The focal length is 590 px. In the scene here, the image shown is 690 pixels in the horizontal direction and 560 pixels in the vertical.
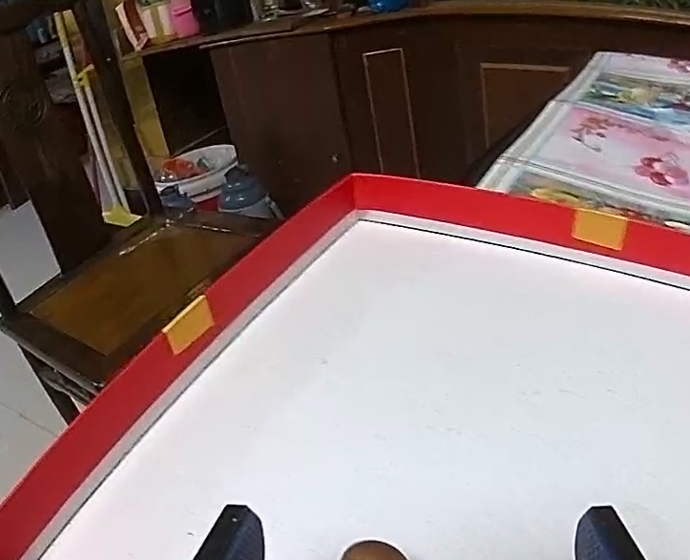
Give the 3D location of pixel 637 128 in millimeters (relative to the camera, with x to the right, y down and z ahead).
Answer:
(233, -131, 429)

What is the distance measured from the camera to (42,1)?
0.874m

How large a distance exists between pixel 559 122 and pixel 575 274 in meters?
0.222

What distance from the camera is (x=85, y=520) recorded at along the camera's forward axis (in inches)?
7.28

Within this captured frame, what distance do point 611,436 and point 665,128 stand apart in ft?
1.168

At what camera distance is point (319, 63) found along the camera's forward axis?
1.419 meters

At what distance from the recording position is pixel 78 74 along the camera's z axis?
1.711m

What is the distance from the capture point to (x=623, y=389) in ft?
0.655

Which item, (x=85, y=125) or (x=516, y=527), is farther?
(x=85, y=125)

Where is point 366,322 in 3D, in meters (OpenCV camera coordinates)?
(0.009, 0.018, 0.253)

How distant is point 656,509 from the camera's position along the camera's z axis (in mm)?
155

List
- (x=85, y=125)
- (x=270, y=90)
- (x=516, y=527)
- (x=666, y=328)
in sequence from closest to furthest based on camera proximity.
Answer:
1. (x=516, y=527)
2. (x=666, y=328)
3. (x=270, y=90)
4. (x=85, y=125)

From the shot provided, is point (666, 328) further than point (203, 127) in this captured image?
No

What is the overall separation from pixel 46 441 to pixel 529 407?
1483 mm

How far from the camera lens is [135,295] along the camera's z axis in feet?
2.931

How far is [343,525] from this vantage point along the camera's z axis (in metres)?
0.171

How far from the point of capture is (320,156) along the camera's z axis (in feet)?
5.216

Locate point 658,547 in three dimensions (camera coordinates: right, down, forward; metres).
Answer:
(0.093, 0.078, 0.144)

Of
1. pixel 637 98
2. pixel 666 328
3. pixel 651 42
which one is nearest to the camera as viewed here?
pixel 666 328

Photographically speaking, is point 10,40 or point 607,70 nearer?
point 607,70

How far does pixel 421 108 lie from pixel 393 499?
1.431 metres

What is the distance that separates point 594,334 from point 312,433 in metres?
0.121

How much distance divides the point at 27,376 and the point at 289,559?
5.796 ft
